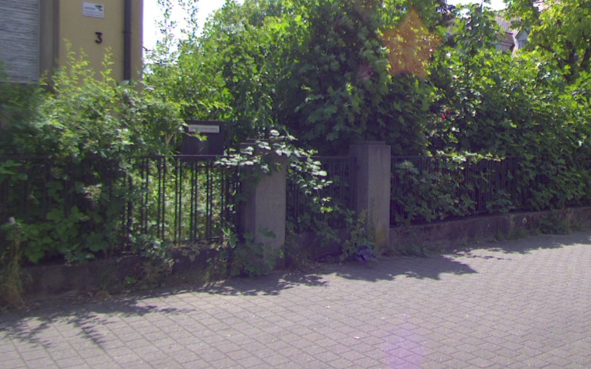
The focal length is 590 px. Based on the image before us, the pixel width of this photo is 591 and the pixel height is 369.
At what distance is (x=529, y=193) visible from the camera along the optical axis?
1008cm

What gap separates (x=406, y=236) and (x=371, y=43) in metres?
2.61

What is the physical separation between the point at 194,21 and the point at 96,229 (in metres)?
6.82

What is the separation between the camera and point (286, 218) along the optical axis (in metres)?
7.20

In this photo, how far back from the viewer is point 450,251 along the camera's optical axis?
8022 millimetres

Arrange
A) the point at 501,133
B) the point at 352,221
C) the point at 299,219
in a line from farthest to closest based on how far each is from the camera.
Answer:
the point at 501,133 > the point at 352,221 > the point at 299,219

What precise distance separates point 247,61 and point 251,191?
8.71 feet

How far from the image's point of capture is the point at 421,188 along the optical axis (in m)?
8.44

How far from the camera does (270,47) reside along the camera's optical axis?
859 centimetres

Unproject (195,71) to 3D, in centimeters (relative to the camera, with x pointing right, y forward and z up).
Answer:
(-179, 1095, 198)

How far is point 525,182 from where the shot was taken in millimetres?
9945

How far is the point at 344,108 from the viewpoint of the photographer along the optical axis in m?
8.79

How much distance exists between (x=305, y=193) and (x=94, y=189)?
2582mm

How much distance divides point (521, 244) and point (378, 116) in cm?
288

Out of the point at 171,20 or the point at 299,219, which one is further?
the point at 171,20

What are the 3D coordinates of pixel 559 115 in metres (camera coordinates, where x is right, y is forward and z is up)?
(5.03, 10.71, 1.25)

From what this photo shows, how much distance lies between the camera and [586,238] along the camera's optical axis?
9283 millimetres

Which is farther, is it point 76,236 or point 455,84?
point 455,84

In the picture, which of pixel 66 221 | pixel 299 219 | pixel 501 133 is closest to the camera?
pixel 66 221

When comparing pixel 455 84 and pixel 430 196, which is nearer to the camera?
pixel 430 196

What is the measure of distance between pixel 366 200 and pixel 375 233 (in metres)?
0.45

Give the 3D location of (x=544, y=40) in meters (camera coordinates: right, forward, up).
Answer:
(10.55, 23.85, 5.85)

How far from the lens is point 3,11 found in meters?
8.71
